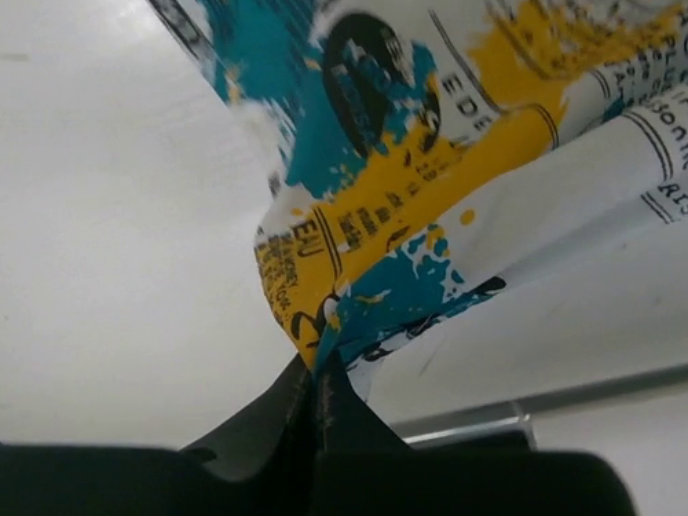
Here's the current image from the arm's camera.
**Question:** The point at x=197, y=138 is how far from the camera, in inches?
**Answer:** 9.0 inches or so.

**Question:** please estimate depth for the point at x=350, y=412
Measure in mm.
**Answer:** Depth: 93 millimeters.

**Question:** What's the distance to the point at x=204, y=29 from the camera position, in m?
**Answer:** It's 0.204 meters away.

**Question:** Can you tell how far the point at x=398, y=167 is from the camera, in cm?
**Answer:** Roughly 19.8 centimeters from the viewpoint.

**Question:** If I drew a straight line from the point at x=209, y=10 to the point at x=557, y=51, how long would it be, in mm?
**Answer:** It's about 124 millimeters.

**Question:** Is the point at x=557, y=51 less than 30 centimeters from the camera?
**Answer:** yes

